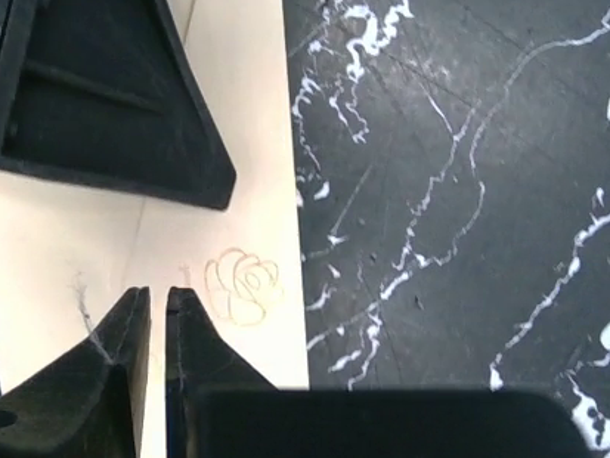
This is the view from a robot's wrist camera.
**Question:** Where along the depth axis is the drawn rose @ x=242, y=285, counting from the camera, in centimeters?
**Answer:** roughly 21.1 centimeters

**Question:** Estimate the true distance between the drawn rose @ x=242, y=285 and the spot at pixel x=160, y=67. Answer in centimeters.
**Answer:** roughly 8.0 centimeters

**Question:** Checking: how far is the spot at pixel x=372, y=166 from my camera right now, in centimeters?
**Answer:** roughly 20.2 centimeters

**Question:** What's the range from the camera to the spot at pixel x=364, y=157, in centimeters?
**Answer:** roughly 20.1 centimeters

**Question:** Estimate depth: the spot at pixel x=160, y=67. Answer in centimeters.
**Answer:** roughly 16.1 centimeters

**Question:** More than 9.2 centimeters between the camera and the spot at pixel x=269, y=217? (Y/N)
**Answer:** Y

